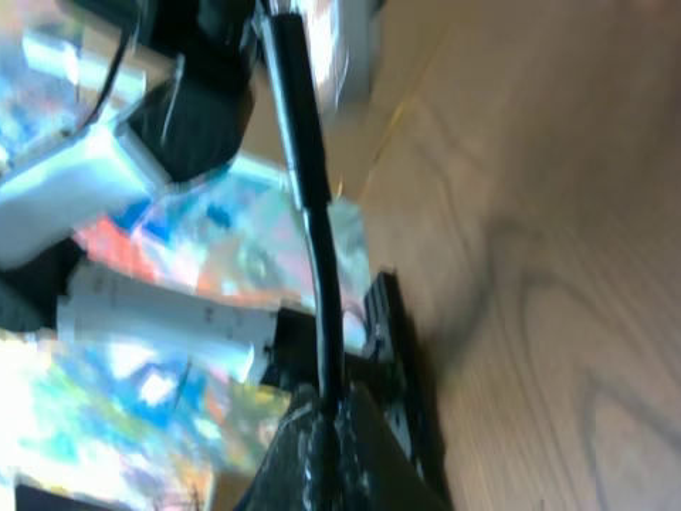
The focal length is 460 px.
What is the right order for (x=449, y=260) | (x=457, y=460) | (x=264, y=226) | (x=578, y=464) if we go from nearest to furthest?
(x=578, y=464) < (x=457, y=460) < (x=449, y=260) < (x=264, y=226)

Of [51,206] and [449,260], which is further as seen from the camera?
[449,260]

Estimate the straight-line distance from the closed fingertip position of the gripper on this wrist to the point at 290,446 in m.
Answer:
0.024

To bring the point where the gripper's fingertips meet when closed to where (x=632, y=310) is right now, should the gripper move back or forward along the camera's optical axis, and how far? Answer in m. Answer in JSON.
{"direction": "forward", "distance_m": 0.195}

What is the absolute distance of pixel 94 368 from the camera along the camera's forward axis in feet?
4.212

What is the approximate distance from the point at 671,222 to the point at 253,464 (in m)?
1.552

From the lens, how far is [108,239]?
3.450 feet

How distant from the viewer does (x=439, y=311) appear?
515 mm

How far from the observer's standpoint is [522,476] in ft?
1.072

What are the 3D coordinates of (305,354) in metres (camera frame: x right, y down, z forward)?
(-0.034, 0.096, 0.448)

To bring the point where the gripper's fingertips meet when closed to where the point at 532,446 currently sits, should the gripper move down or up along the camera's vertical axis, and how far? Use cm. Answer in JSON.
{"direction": "down", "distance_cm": 9.9}

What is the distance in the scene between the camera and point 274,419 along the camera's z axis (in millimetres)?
1435

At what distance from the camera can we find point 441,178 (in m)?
0.625

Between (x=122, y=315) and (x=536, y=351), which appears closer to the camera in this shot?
(x=536, y=351)

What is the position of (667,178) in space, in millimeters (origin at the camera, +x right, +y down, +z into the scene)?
(206, -49, 297)

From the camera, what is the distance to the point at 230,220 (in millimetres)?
1043

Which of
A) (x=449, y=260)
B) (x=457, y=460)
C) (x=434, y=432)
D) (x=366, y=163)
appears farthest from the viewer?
(x=366, y=163)

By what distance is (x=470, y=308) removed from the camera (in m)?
0.459

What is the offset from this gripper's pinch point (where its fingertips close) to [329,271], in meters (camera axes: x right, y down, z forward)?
(0.002, -0.031, 0.001)

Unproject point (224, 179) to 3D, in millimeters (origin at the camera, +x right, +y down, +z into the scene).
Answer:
(-252, -165, 990)

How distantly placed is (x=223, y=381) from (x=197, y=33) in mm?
1191

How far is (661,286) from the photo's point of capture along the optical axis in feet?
0.910

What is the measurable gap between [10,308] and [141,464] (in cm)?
141.0

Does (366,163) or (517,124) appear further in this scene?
(366,163)

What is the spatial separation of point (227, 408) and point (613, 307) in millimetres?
1290

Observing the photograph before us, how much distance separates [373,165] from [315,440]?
3.063 feet

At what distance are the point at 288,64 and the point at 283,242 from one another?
1007 mm
